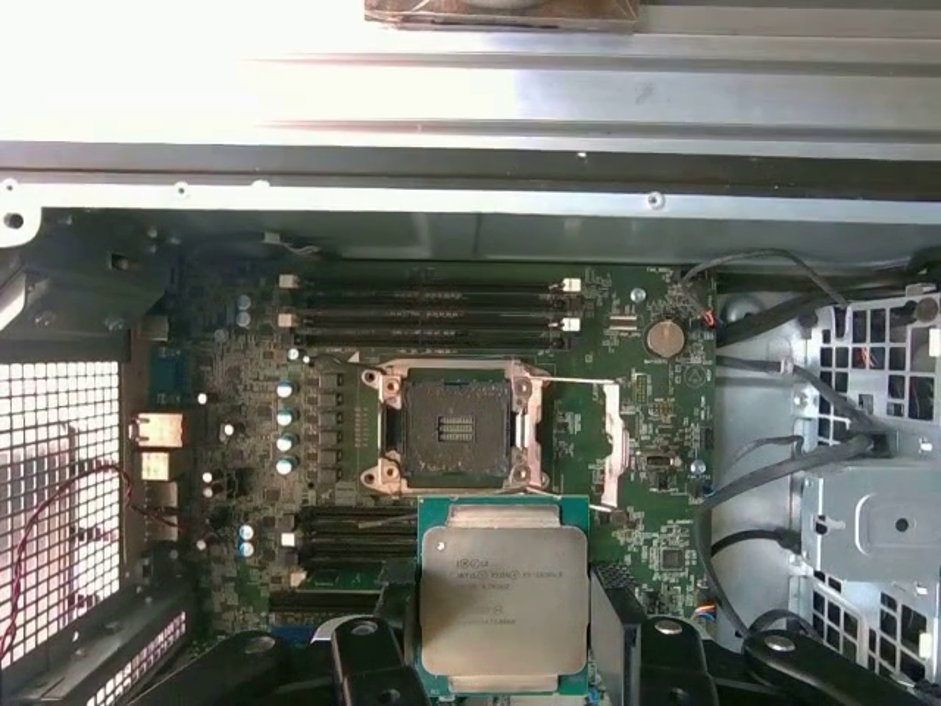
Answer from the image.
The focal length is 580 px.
In reality, the dark square socket @ (456, 428) is 5.9 cm wide.
Of the dark square socket @ (456, 428) and the cpu @ (500, 593), the one with the larger depth is the dark square socket.
